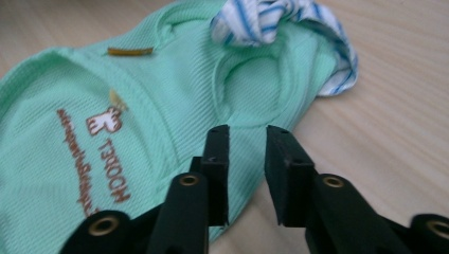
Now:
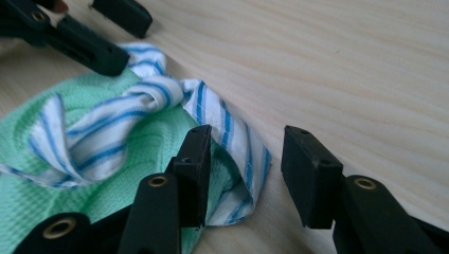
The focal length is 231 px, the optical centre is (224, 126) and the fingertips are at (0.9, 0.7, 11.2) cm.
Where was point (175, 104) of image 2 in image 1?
[295, 12]
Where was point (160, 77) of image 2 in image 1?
out of view
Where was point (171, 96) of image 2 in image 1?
[294, 5]
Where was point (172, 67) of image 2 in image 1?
out of view
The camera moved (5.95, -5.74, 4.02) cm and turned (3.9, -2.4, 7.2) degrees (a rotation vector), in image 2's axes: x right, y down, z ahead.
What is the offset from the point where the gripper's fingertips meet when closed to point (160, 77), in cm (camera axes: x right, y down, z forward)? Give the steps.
Match in image 1: out of view, so can't triangulate
Estimated depth ≈ 11.0 cm
Right of the camera = (x - centre x) * depth / focal length = (160 - 224) * 11.0 / 231 = -3.0 cm
Down from the camera = (y - centre y) * depth / focal length = (77 - 126) * 11.0 / 231 = -2.3 cm
From the fingertips = (right, down, depth) - fingertips = (-3.0, -2.3, 11.0) - (0.9, 0.7, 11.2) = (-3.9, -3.0, -0.2) cm
Between the fingers? no
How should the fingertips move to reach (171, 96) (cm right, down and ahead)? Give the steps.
Match in image 1: (294, 5)
Lens distortion: small
With the camera's turn undone = (294, 5) rotated by (-3.9, 2.4, -7.2) degrees = (288, 15)
Shift in x = 288 - 171 = 117 px
Pixels from centre = 288 - 224 = 64 px
Depth = (focal length * move right - pixels from centre * move ahead) / shift = (231 * 5.95 - 64 * 4.02) / 117 = (1374.45 - 257.28) / 117 = 1117.17 / 117 = 9.5 cm
Right of the camera = (x - centre x) * depth / focal length = (171 - 224) * 9.5 / 231 = -2.2 cm
Down from the camera = (y - centre y) * depth / focal length = (96 - 126) * 9.5 / 231 = -1.2 cm
From the fingertips = (right, down, depth) - fingertips = (-2.2, -1.2, 9.5) - (0.9, 0.7, 11.2) = (-3.1, -1.9, -1.7) cm
Between the fingers? no
